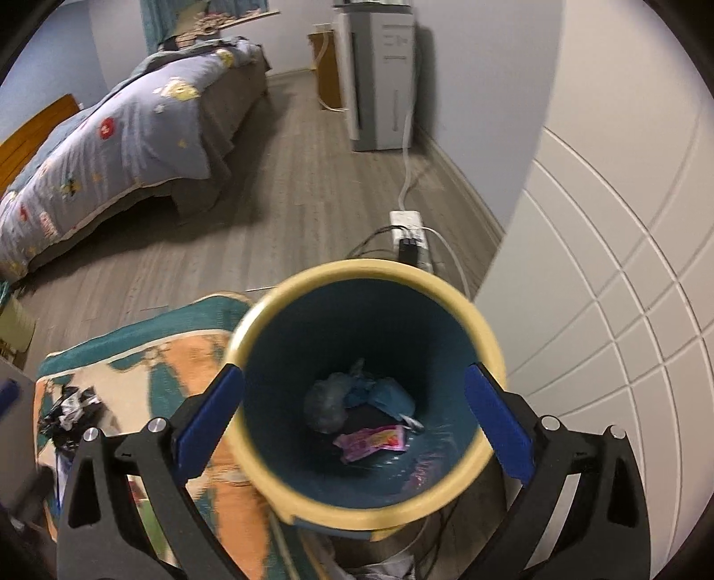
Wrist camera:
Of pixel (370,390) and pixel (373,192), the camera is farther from pixel (373,192).
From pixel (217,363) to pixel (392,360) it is 0.256 m.
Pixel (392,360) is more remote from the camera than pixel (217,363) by 0.150 m.
